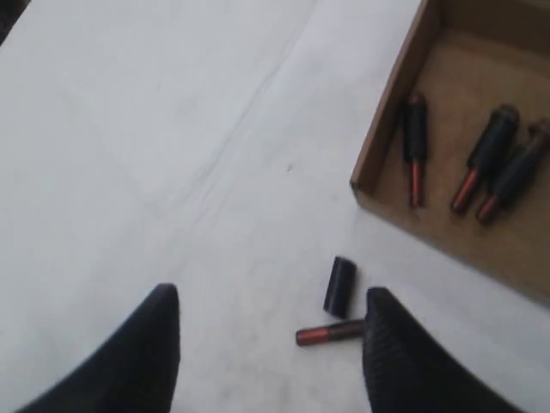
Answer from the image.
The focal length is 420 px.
Between the surface at (222, 345) and the surface at (94, 128), which is nearer the lens?
A: the surface at (94, 128)
B: the surface at (222, 345)

B: the surface at (222, 345)

From where this photo was taken, how far away is the surface at (64, 210)?
A: 203 mm
B: 1631 mm
C: 814 mm
D: 406 mm

D: 406 mm

is the surface at (231, 372) nearer to camera compared to the surface at (67, 187)
A: Yes
B: No

A: Yes

Compute the depth of the surface at (275, 324) in camera coordinates.
A: 158 mm
B: 307 mm

B: 307 mm

What's the length of the vector from the surface at (222, 345) to the surface at (231, 372)?

20 mm.

I'd like the distance from the camera to the surface at (443, 196).
A: 174 mm
B: 61 mm
C: 103 mm
D: 293 mm

D: 293 mm

